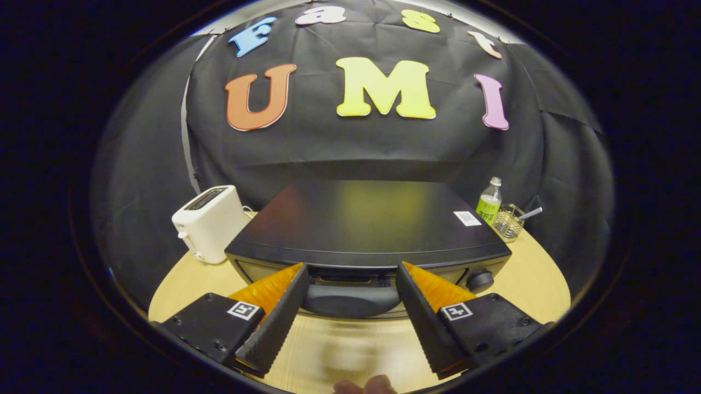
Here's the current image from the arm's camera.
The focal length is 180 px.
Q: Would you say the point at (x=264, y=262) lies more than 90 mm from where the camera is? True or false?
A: true
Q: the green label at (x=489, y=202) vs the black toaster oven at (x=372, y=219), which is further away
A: green label
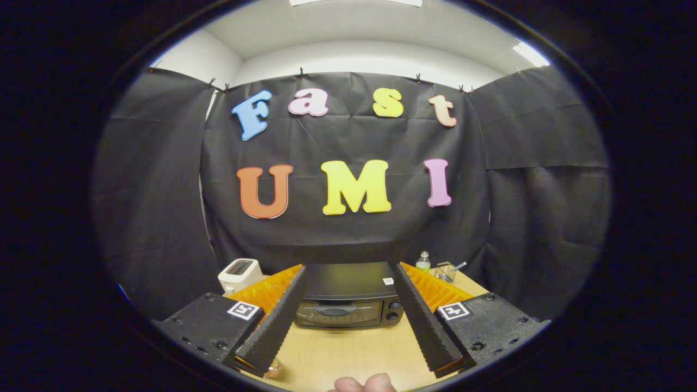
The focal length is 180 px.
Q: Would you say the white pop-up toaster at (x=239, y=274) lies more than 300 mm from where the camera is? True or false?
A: true
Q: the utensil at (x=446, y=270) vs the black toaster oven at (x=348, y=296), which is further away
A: utensil
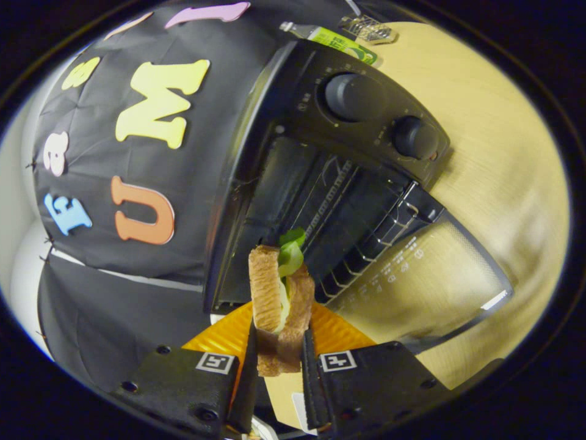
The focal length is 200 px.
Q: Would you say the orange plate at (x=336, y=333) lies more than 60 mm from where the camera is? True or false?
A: true
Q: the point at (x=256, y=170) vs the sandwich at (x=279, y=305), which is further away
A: point at (x=256, y=170)
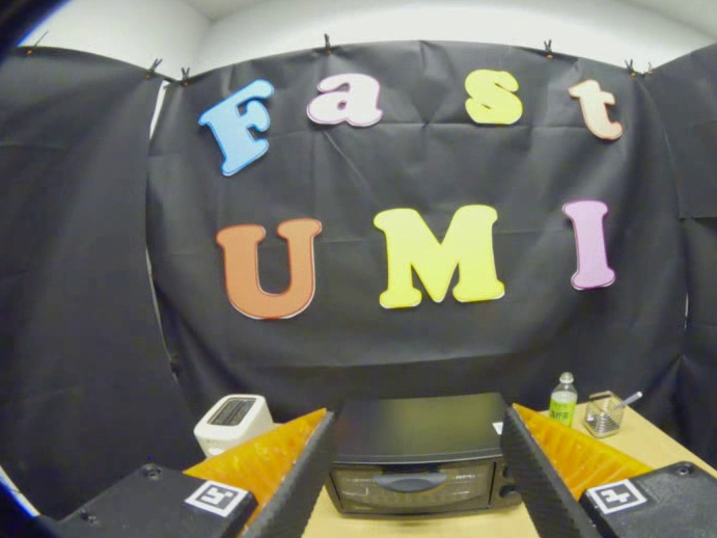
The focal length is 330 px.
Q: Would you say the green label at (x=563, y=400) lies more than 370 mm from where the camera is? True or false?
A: true
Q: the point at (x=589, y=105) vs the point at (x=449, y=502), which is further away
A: point at (x=589, y=105)
